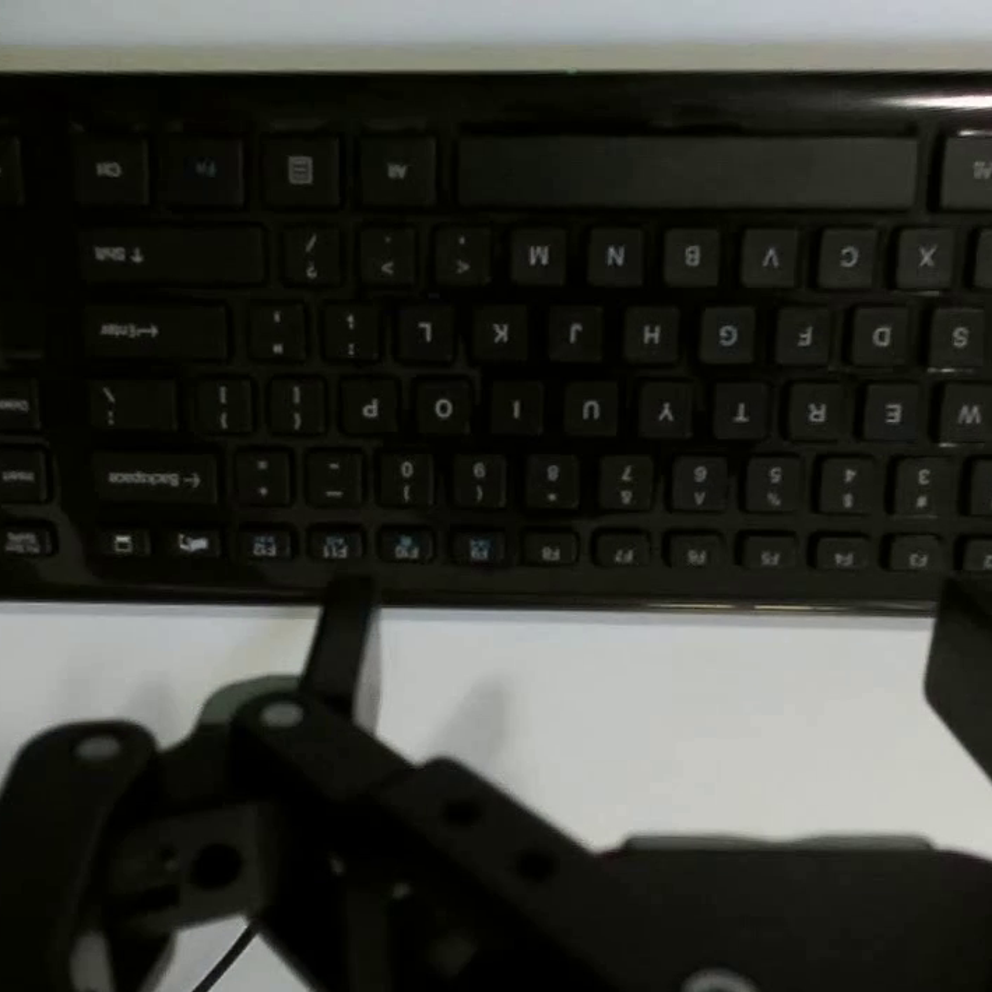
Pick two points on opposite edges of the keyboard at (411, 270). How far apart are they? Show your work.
True span ≈ 13.4 cm
Edge pixels: (411, 74), (411, 602)
Span in pixels = 602 − 74 = 528 px
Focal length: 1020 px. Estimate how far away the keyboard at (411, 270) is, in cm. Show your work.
Distance = focal length × true span ÷ span in pixels = 1020 × 13.4 ÷ 528 = 25.9 cm
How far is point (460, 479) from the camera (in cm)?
26.7
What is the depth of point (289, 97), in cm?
25.1
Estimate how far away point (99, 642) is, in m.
0.306
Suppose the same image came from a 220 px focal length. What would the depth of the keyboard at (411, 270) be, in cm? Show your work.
Distance = focal length × true span ÷ span in pixels = 220 × 13.4 ÷ 528 = 5.6 cm
